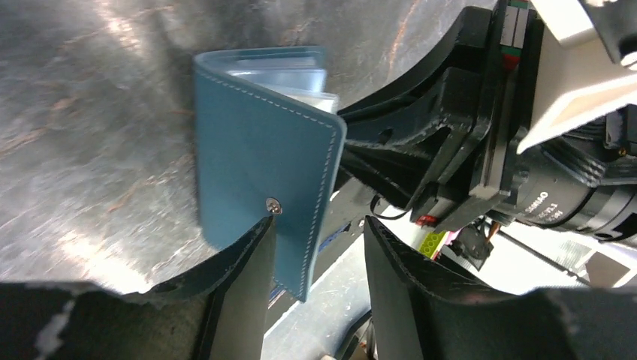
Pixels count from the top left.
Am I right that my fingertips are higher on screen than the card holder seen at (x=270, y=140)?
no
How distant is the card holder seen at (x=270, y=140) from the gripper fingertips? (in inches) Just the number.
1.7
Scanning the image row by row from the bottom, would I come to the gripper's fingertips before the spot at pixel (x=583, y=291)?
no
